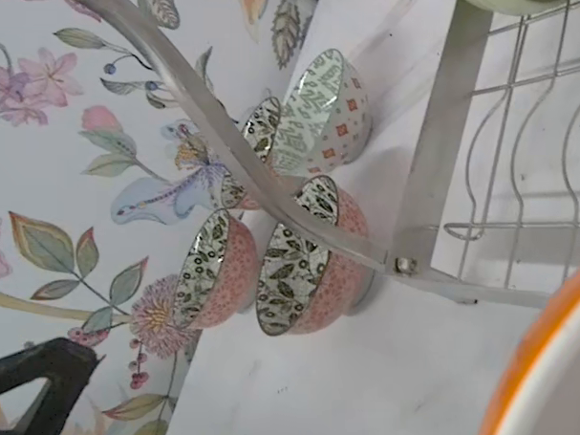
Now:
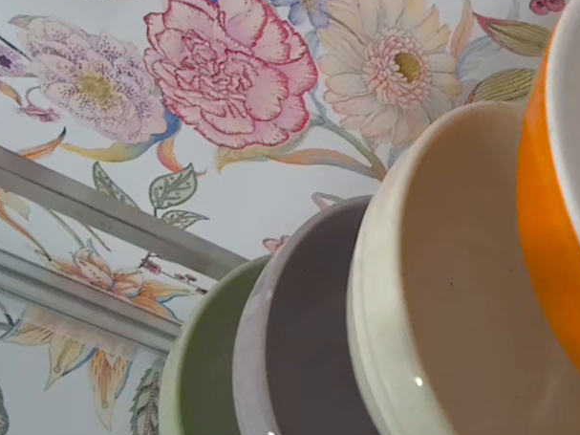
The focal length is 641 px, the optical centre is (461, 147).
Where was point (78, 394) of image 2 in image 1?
[230, 8]
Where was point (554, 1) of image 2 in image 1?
out of view
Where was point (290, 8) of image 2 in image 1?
out of view
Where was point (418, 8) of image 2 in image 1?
out of view
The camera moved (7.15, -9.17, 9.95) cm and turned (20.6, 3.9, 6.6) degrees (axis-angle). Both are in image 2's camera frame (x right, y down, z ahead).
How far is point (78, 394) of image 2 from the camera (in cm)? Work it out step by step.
Same point in image 1: (230, 8)
Lens distortion: small, but non-square pixels can throw off triangulation
Depth by eye ≈ 73.5 cm
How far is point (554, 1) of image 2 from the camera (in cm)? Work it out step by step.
Same point in image 1: out of view, so can't triangulate
Depth by eye ≈ 38.5 cm
